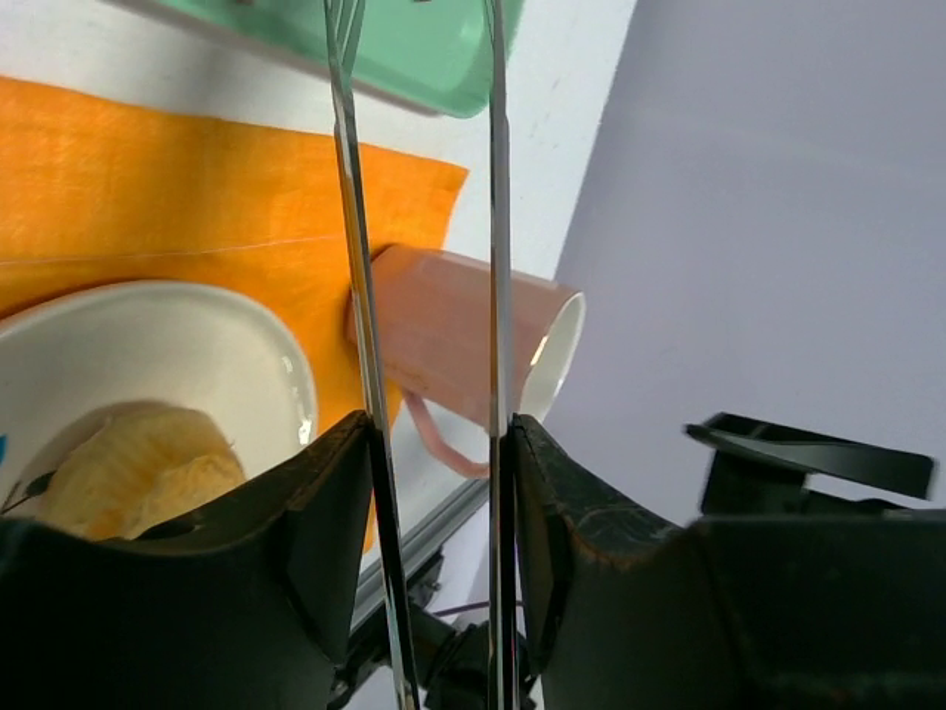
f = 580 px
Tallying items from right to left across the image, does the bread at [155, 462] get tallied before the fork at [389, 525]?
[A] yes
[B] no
[B]
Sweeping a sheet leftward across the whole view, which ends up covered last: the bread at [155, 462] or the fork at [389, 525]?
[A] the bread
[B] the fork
[A]
